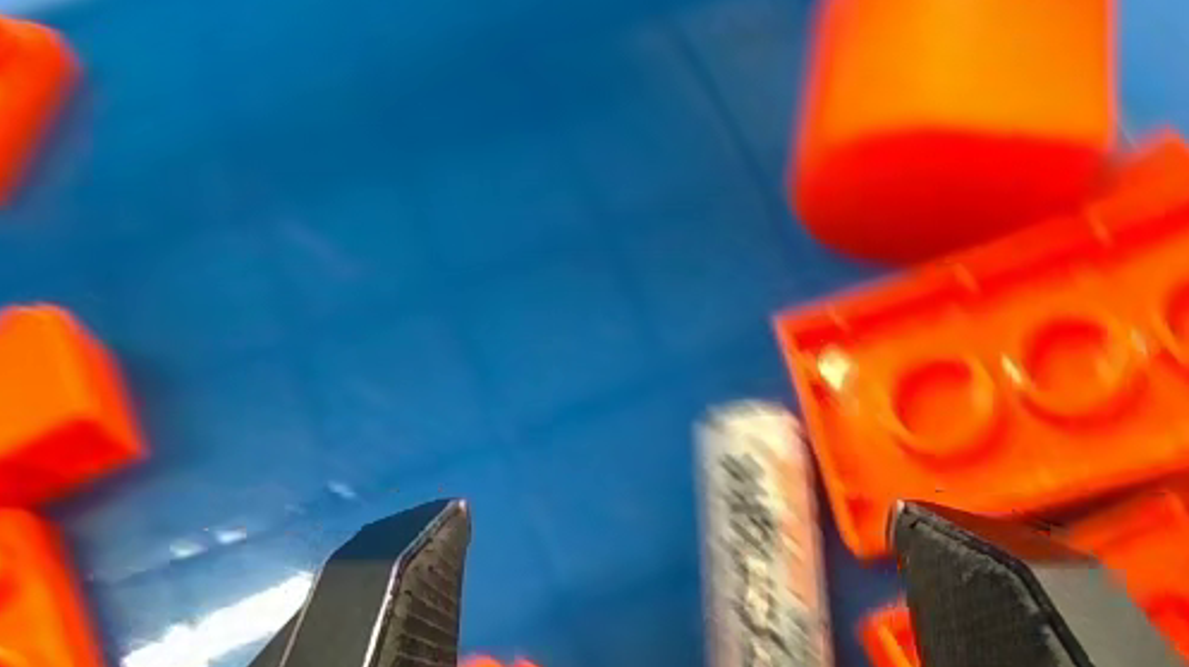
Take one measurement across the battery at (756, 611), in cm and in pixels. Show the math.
True size ≈ 1.6 cm
Endpoints: (705, 616), (829, 605)
Size in pixels = sqrt((829 - 705)^2 + (616 - 605)^2) = 124 px
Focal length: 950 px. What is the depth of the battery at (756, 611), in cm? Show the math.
Depth = focal length * true size / size in pixels = 950 * 1.6 / 124 = 12.3 cm
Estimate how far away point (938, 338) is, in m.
0.12
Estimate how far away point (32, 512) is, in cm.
13.7
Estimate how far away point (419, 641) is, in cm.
7.9
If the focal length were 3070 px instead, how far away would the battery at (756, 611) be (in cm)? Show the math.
Depth = focal length * true size / size in pixels = 3070 * 1.6 / 124 = 39.6 cm
